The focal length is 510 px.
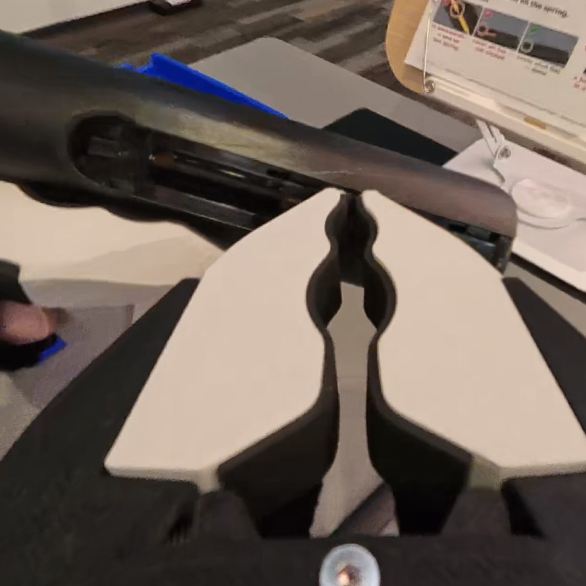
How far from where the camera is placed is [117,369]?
85mm

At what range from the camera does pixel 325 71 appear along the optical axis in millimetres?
736

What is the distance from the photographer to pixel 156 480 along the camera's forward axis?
0.070 meters

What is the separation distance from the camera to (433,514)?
31.9 cm

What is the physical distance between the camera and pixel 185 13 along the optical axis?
280.4 centimetres

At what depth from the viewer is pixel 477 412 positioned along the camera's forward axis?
0.071m
